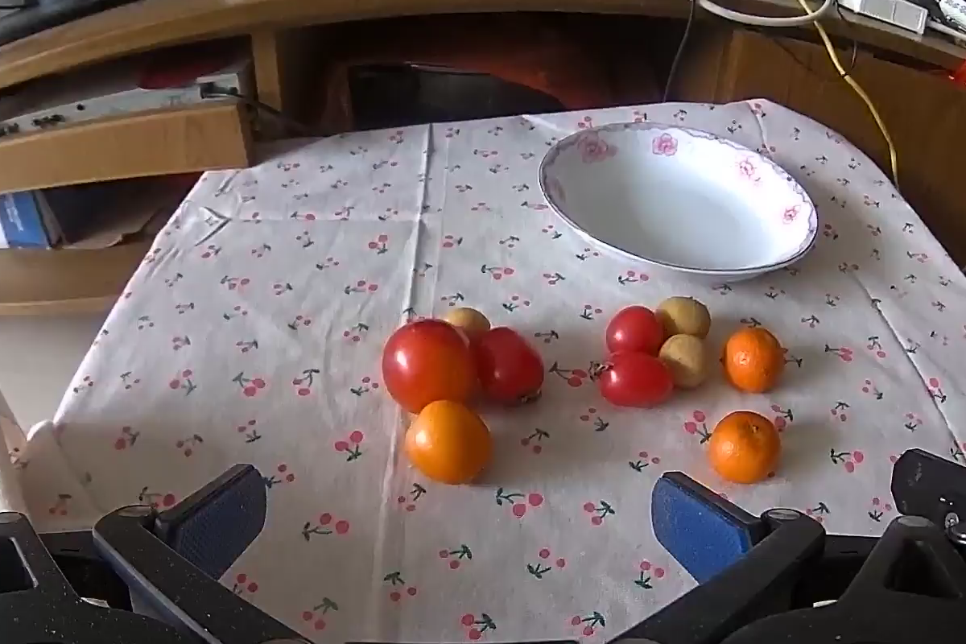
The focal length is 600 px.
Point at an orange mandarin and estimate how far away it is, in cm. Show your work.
Location: (449, 443)
Opposite edges: (412, 421), (487, 466)
Apparent size = sqrt((487 - 412)**2 + (466 - 421)**2) = 87 px
Real size ~ 3.5 cm
Depth = focal length * real size / apparent size = 600 * 3.5 / 87 = 24.1 cm
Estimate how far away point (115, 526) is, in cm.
8.4
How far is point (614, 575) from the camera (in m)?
0.213
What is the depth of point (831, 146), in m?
0.439
